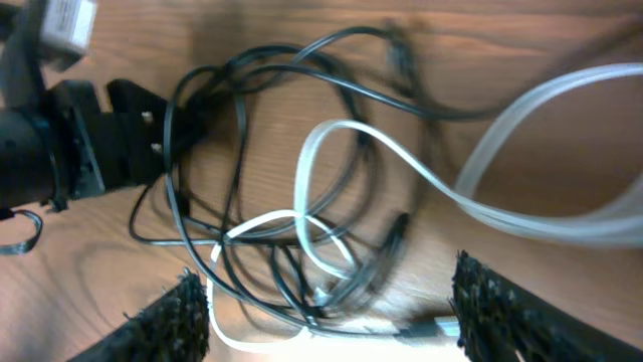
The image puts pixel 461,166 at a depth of 18.2 centimeters.
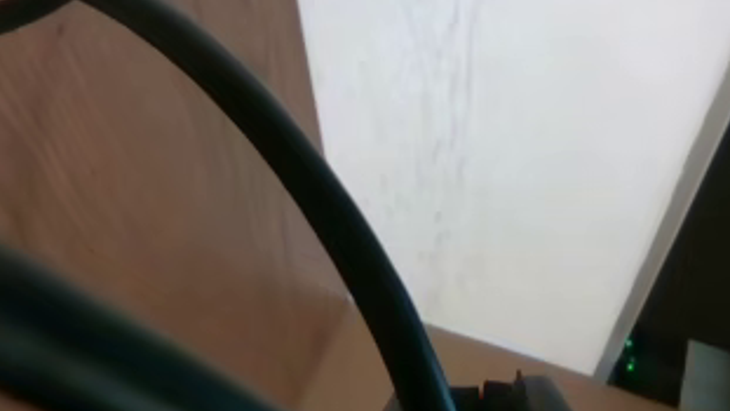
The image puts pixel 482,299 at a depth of 96.6 centimeters.
